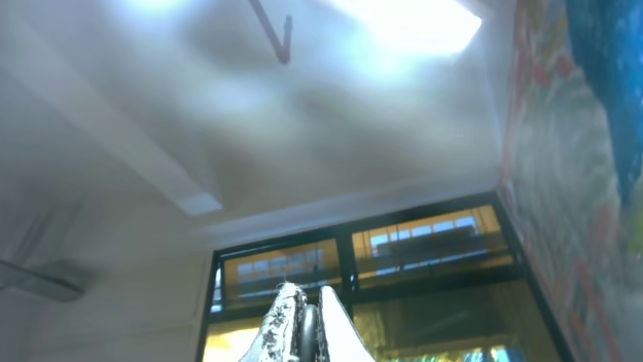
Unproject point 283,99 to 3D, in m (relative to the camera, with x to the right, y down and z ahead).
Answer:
(-0.134, -0.288, 1.171)

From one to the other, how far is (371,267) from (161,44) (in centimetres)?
123.6

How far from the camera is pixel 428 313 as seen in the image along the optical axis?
136.9cm

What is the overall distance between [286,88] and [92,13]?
59.1 centimetres

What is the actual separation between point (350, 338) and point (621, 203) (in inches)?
36.18

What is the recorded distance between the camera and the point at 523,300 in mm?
1256

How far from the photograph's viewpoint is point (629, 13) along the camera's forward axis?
0.606 meters

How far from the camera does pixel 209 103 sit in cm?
118.2

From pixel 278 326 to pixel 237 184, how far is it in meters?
1.535

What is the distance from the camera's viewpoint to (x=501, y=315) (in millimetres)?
1261

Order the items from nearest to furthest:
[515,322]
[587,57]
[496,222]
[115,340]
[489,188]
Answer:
1. [587,57]
2. [515,322]
3. [496,222]
4. [489,188]
5. [115,340]

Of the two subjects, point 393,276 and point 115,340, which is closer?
point 393,276

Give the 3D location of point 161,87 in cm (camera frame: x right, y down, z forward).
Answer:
(-54.7, -31.8, 112.0)

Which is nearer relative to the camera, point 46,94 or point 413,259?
point 46,94

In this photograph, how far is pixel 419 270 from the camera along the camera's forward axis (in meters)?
1.477

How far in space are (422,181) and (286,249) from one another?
2.637ft

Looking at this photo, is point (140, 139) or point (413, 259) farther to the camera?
point (413, 259)

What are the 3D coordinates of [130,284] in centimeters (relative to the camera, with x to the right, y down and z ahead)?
(-126.6, 68.4, 217.7)

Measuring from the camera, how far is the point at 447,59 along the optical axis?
105.6 centimetres

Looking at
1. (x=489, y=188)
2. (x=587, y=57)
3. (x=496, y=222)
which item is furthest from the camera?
(x=489, y=188)

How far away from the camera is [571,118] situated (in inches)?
33.22

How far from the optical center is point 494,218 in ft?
4.813

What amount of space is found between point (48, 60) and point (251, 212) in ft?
3.349
